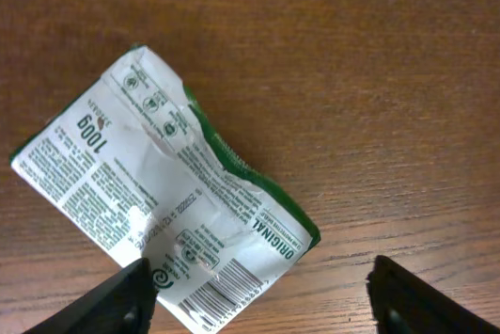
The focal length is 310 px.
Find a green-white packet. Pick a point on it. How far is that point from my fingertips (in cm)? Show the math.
Where the fingertips would meet: at (262, 273), depth ≈ 9.5 cm
Green-white packet: at (129, 161), depth ≈ 9.0 cm
Forward = object depth − fingertip depth = 9.0 − 9.5 = -0.5 cm
Right of the fingertips ≈ -3.9 cm
Down from the fingertips ≈ -3.5 cm
Straight-line distance = √(forward² + right² + down²) = √((-0.5)² + (-3.9)² + (-3.5)²) = 5.3 cm
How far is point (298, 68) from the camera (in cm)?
12.7
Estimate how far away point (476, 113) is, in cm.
14.1
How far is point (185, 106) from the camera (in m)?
0.094
